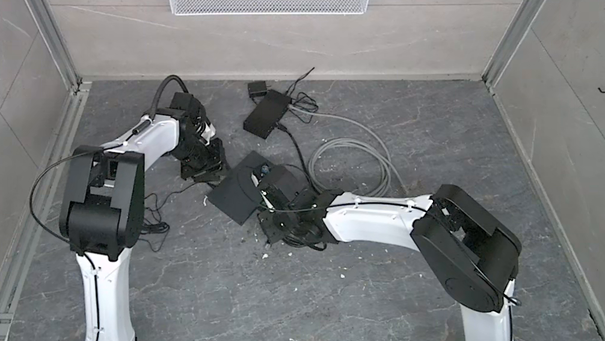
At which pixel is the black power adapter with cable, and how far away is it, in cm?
(257, 89), 120.0 cm
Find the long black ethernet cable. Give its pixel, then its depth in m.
(278, 124), 1.122 m
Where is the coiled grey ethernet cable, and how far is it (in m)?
(385, 160), 1.044 m
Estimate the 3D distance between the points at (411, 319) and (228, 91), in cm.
70.0
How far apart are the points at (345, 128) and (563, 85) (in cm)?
50.0
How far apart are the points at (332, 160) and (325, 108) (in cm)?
16.4
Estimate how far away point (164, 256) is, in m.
0.908
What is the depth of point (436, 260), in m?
0.514
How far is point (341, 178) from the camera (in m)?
1.030
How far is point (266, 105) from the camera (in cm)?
116.2
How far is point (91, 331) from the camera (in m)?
0.624
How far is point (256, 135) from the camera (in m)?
1.114
